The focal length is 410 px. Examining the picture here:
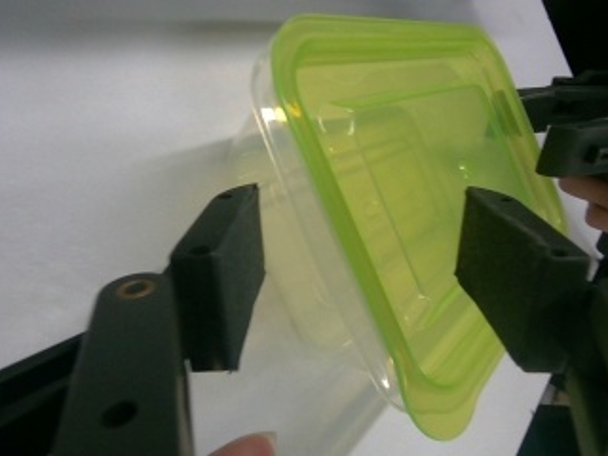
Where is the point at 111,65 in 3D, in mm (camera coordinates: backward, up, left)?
(-123, 47, 56)

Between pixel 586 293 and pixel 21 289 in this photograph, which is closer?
pixel 586 293

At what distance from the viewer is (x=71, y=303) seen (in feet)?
0.329

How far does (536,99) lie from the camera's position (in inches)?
8.68

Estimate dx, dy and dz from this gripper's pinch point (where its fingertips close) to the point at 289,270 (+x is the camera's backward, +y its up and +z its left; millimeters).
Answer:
(-32, -8, 23)

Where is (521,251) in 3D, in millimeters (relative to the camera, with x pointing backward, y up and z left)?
(-79, -5, -44)

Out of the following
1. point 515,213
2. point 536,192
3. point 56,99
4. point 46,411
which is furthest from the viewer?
point 536,192

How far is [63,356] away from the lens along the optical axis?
6.9 cm

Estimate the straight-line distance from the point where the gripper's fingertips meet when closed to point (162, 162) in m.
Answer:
0.067

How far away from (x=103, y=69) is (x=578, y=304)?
0.133m

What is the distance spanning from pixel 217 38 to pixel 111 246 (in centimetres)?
8.6

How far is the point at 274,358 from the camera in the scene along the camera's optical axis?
0.428 feet

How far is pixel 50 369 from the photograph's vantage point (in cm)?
6.7

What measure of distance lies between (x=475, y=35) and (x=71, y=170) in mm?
168

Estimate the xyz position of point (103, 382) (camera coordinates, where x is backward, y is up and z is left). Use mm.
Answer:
(-54, -20, 25)

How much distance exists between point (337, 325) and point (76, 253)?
87mm

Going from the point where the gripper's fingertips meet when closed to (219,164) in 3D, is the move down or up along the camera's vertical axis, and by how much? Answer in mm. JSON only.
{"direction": "up", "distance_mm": 27}

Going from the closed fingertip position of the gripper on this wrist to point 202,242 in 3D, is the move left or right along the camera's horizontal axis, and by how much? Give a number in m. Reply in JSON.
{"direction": "left", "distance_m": 0.037}

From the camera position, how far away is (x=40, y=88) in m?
0.109

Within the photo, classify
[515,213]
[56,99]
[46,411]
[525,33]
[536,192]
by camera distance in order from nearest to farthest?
[46,411], [515,213], [56,99], [536,192], [525,33]

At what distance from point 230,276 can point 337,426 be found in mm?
86

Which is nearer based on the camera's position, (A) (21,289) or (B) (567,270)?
(B) (567,270)

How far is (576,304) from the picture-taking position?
74 millimetres

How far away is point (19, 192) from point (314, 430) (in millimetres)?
106

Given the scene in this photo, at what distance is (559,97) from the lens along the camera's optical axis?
0.721 ft

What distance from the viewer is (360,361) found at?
0.501 ft

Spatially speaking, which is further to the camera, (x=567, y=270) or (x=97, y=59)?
(x=97, y=59)
